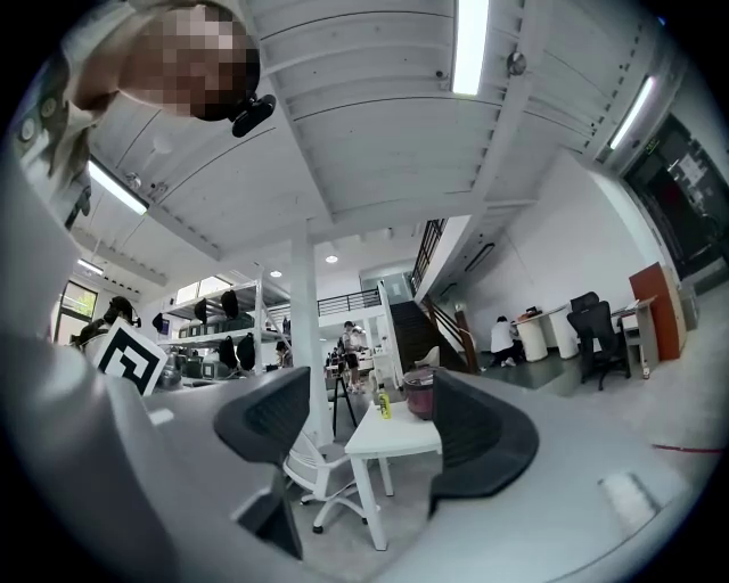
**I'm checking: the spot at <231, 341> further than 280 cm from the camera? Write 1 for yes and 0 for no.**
0

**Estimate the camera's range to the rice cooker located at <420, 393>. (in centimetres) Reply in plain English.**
Its depth is about 69 cm.

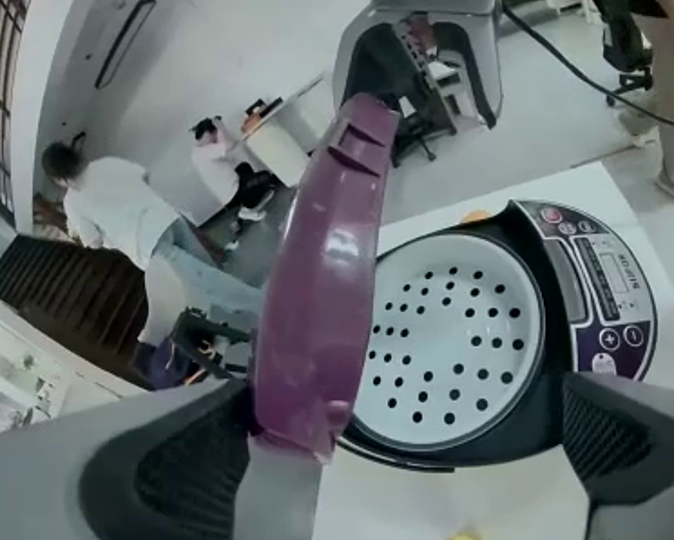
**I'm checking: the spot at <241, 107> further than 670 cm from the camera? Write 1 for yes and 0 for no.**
0

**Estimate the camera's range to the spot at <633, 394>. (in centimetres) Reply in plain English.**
Its depth is about 5 cm.

